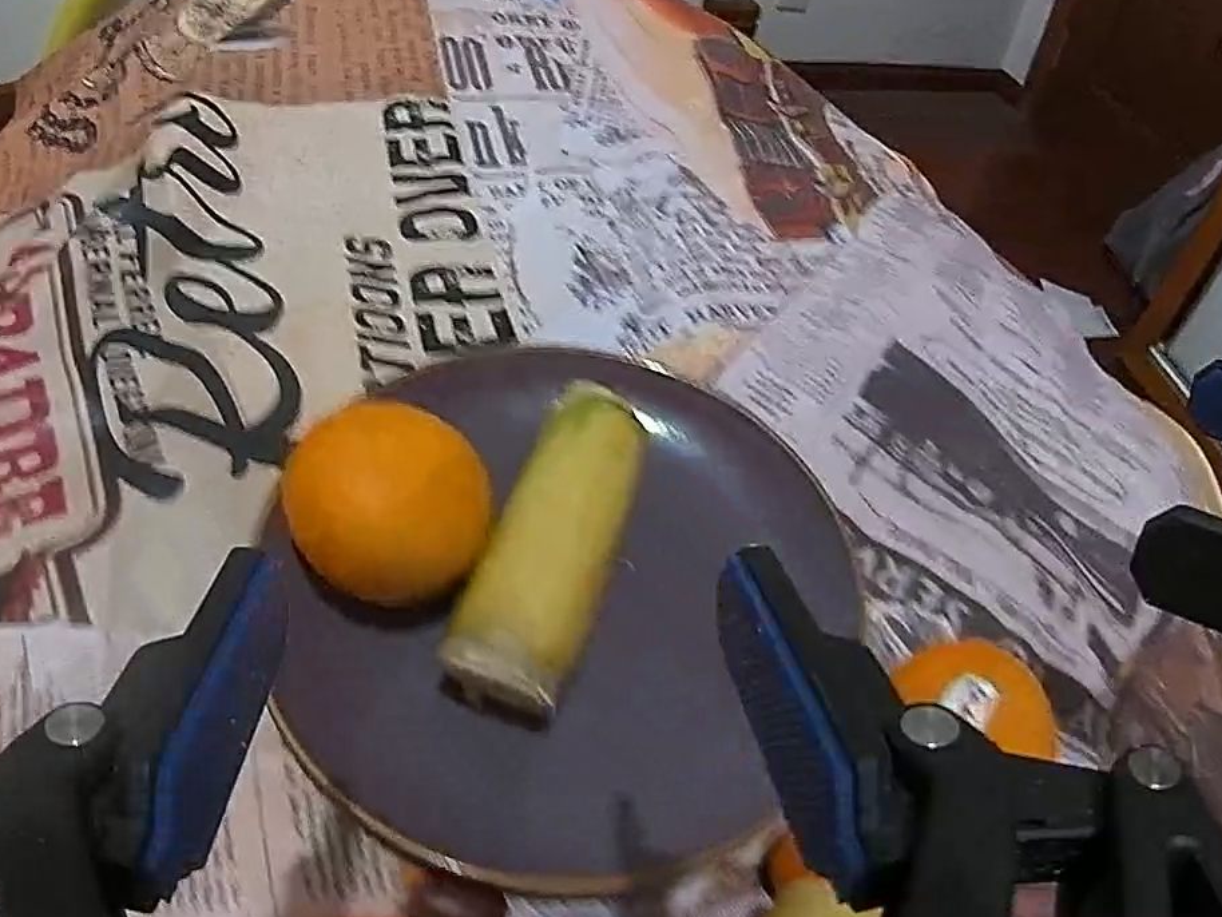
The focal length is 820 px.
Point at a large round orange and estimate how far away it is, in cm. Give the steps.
Location: (381, 489)
Edges: (322, 421), (454, 585)
Size in the image = sqrt((454 - 322)**2 + (585 - 421)**2) = 211 px
True size ~ 6.1 cm
Depth = focal length * true size / size in the image = 820 * 6.1 / 211 = 23.7 cm
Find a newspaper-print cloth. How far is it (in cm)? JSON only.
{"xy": [314, 175], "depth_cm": 43.3}
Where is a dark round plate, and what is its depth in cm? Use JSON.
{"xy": [641, 778], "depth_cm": 21.2}
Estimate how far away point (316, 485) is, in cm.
22.4
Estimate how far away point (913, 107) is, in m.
1.899
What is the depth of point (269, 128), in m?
0.451
